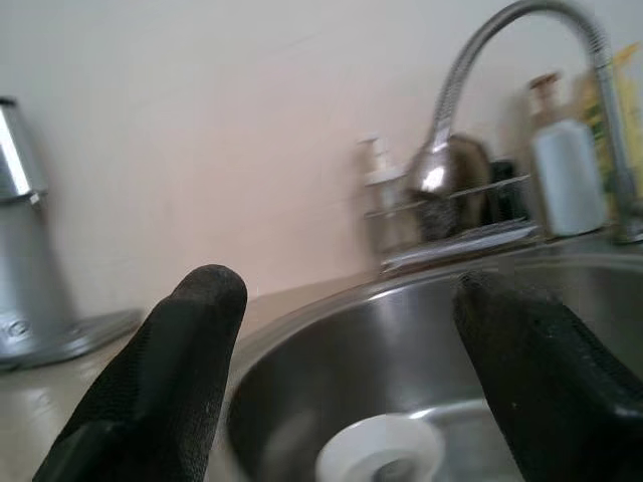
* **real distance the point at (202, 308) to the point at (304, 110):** 55cm
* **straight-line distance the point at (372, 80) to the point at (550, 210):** 28cm
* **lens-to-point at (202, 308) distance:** 8cm
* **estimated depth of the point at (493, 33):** 36cm
